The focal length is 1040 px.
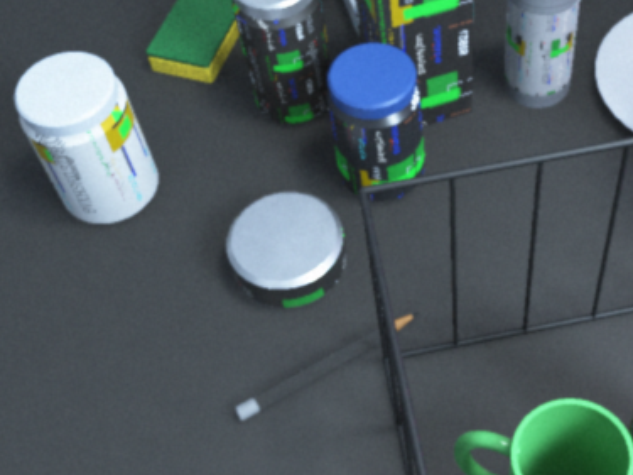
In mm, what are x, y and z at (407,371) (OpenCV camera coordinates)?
(64, 94, 728)

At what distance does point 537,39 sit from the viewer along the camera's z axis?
0.784 m

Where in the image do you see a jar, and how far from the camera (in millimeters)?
[86,137], 748 millimeters

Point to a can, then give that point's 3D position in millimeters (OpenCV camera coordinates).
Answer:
(287, 249), at (-20, 9, 756)

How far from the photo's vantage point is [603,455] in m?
0.615

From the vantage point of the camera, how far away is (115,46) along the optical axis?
94.2cm

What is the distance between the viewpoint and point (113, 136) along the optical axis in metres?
0.761

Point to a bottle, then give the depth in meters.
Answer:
(542, 9), 0.758 meters

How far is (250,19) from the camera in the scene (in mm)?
778

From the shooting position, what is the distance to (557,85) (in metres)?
0.829

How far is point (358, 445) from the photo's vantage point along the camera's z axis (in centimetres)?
70.1

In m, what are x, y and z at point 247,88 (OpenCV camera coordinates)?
(-0.058, -0.126, 0.896)

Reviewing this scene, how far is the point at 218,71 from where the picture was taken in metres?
0.908
